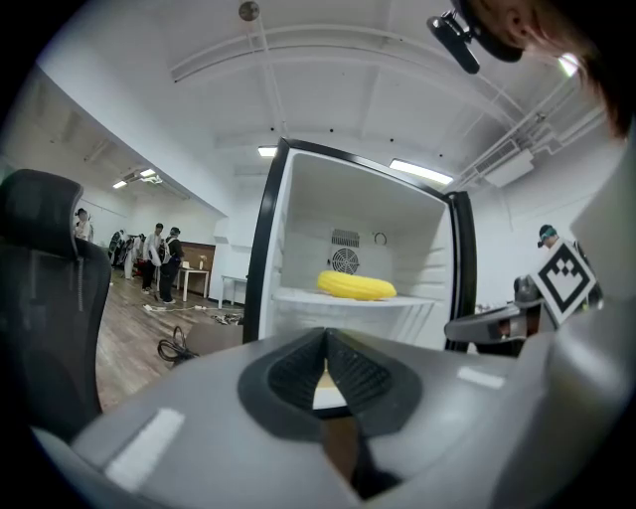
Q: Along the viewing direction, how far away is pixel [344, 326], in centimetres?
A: Its depth is about 42.2 centimetres.
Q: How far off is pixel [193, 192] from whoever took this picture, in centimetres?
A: 215.8 centimetres or so.
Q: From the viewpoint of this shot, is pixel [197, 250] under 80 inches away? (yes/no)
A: No.
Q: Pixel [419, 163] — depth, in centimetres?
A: Looks like 254.3 centimetres.
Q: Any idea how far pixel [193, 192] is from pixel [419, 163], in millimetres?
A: roughly 4525 millimetres
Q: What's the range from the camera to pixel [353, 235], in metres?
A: 0.464 metres.
